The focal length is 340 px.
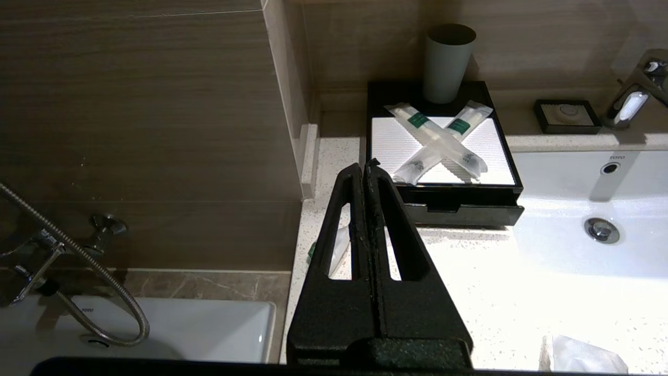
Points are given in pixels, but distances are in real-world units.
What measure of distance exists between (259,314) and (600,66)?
79.1 centimetres

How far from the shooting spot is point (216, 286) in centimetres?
75.4

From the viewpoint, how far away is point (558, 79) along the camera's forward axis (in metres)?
0.626

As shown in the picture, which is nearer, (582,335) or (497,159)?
(582,335)

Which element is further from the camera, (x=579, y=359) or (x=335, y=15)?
(x=335, y=15)

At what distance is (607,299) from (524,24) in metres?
0.476

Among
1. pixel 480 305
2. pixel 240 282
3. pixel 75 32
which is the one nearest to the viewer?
pixel 75 32

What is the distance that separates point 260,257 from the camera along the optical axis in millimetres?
723

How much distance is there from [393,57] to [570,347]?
506 mm

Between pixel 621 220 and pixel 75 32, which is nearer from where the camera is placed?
pixel 75 32

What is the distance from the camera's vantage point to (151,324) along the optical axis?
68.4 centimetres

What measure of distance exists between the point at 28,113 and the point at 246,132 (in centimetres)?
28.4

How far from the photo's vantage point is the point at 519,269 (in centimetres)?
45.7

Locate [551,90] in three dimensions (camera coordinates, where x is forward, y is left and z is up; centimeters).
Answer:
(64.2, -41.4, 19.6)

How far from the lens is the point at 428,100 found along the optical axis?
1.951 ft

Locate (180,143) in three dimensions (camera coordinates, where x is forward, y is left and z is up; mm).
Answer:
(471, 214, 69)

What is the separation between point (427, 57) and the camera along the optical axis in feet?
1.785

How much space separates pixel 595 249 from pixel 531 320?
32.8cm

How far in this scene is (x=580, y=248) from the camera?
62.7 centimetres

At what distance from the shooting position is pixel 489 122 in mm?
547

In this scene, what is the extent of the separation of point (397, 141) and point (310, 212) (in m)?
0.178

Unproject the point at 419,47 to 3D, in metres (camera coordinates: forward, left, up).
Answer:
(0.598, -0.152, 0.258)

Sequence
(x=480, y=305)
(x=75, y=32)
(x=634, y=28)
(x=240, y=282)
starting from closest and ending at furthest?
(x=75, y=32)
(x=480, y=305)
(x=634, y=28)
(x=240, y=282)
